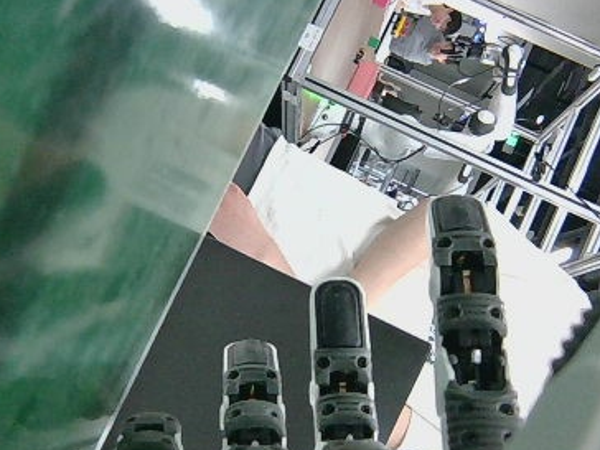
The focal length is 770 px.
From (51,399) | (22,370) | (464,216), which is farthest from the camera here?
(464,216)

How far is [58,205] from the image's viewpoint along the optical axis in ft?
0.368

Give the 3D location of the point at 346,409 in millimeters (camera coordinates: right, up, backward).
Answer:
(14, -55, -226)

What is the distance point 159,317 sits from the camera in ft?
0.817

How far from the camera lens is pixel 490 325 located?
0.183 meters

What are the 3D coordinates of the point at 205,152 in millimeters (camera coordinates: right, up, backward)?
(-25, 19, -203)

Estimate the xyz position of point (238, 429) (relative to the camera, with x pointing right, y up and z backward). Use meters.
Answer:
(-0.018, -0.061, -0.225)

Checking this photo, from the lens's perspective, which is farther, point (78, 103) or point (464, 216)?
point (464, 216)

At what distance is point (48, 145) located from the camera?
0.099m

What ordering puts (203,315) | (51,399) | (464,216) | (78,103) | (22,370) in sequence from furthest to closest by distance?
(203,315) > (464,216) > (51,399) > (22,370) > (78,103)

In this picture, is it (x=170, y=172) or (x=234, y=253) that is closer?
(x=170, y=172)

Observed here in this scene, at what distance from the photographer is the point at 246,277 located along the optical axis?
0.582m

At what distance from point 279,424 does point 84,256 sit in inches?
4.54

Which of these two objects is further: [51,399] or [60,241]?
[51,399]

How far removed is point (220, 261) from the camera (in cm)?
58.8

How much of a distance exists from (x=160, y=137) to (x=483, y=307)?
0.291 ft

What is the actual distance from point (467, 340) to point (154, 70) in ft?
0.328

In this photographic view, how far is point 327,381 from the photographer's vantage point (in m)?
0.232

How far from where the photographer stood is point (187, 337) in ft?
1.916

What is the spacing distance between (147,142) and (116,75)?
3.0 cm

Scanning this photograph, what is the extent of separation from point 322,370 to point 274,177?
106.3cm

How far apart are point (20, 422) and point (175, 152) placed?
0.064m

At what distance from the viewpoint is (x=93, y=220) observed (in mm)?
132
